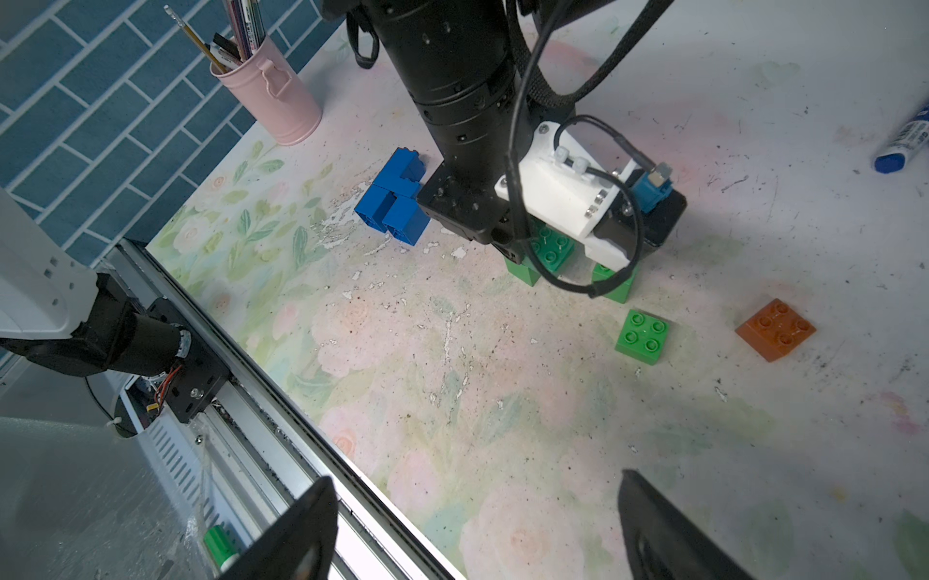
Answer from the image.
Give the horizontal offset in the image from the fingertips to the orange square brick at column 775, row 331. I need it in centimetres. 22.5 to the right
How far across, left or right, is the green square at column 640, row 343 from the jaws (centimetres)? 13.7 to the right
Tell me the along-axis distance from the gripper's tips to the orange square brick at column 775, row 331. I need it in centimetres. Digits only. 14.5
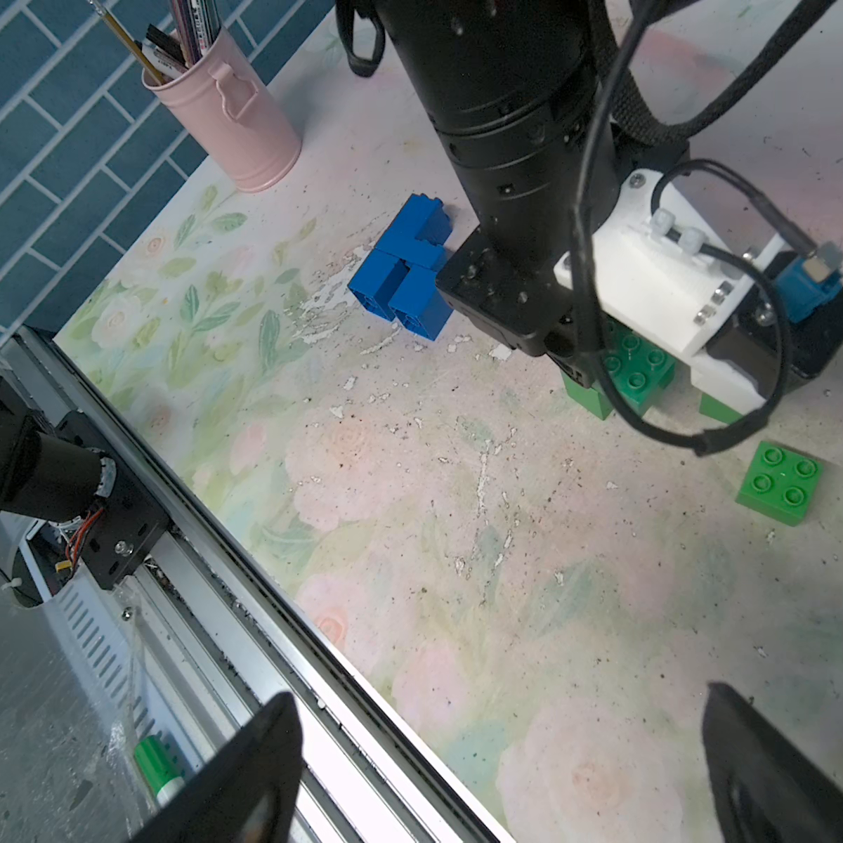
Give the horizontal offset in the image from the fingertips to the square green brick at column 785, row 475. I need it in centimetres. 15.7 to the right
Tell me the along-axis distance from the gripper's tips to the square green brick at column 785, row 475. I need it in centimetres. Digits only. 15.8
